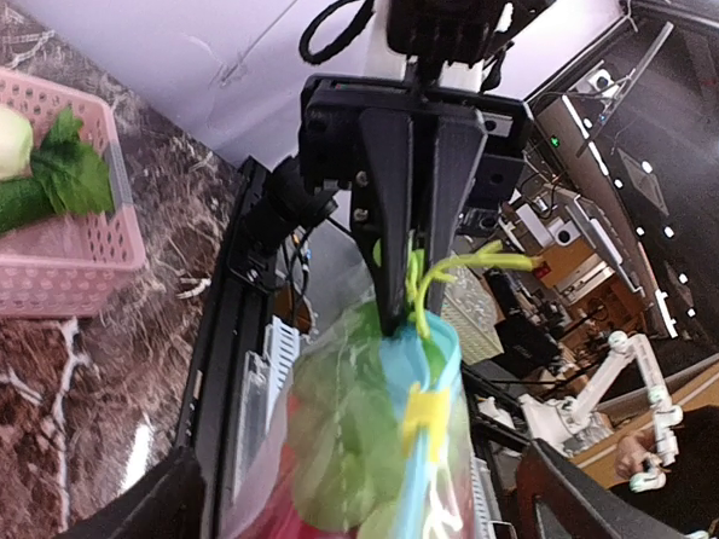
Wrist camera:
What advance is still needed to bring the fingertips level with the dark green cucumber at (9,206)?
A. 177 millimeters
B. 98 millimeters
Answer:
A
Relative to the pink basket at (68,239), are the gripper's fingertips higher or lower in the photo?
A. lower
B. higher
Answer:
A
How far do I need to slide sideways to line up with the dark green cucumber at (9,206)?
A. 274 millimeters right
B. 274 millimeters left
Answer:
B
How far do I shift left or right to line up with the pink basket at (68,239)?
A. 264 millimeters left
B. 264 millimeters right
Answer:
A
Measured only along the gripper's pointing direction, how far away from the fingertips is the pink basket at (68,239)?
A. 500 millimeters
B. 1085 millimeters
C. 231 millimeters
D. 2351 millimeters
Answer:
C
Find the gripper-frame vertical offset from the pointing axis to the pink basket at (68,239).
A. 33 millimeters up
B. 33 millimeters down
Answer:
B
